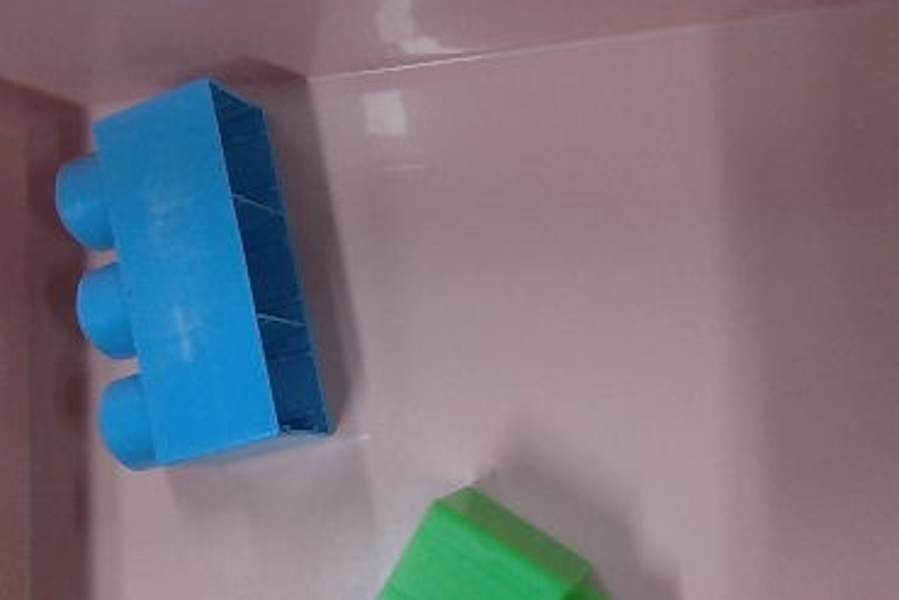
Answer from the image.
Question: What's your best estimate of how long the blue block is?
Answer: 0.095 m.

